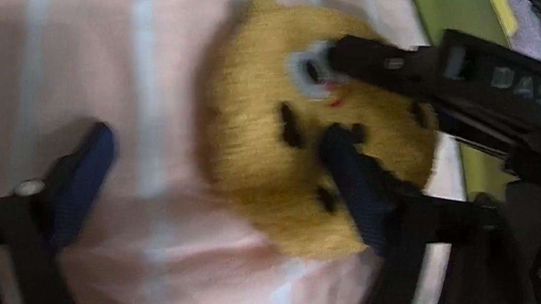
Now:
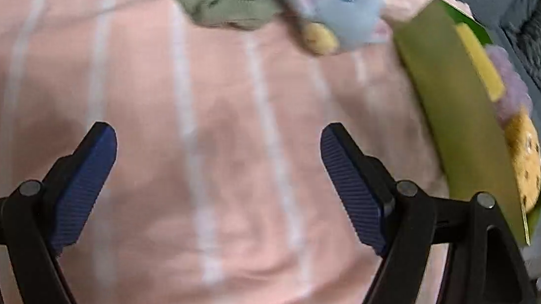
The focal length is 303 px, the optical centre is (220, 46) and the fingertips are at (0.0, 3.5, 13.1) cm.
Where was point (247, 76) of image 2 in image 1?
out of view
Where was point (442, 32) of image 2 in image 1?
out of view
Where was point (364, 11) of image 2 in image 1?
out of view
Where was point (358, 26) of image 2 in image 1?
out of view
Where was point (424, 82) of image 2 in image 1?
[428, 9]
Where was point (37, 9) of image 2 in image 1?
out of view
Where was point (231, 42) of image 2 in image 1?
out of view
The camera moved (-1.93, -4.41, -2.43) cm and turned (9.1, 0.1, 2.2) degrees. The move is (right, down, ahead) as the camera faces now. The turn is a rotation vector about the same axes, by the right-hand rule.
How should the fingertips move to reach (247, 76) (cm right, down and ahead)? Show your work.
Match in image 1: out of view, so can't triangulate
Depth by eye ≈ 20.8 cm
Right of the camera = (x − centre x) × depth ÷ focal length = (247 − 220) × 20.8 ÷ 303 = 1.9 cm
Down from the camera = (y − centre y) × depth ÷ focal length = (76 − 46) × 20.8 ÷ 303 = 2.1 cm
Offset = (right, down, depth) − fingertips = (1.9, 2.1, 20.8) − (0.0, 3.5, 13.1) = (1.9, -1.4, 7.7) cm
Would closing now pinch that exact spot? no
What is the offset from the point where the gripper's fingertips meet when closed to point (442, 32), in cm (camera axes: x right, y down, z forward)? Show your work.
Match in image 1: out of view, so can't triangulate
Depth by eye ≈ 23.4 cm
Right of the camera ≈ 21.4 cm
Down from the camera ≈ -1.4 cm
Offset = (right, down, depth) − fingertips = (21.4, -1.4, 23.4) − (0.0, 3.5, 13.1) = (21.4, -4.9, 10.3) cm
Would closing now pinch that exact spot? no
